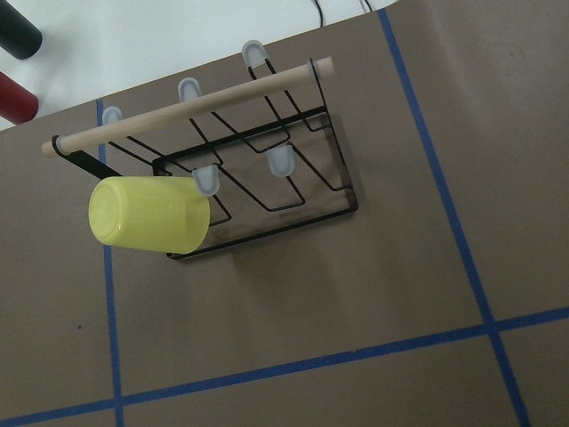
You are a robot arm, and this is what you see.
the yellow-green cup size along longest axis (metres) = 0.101
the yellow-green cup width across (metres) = 0.064
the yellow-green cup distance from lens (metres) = 0.344
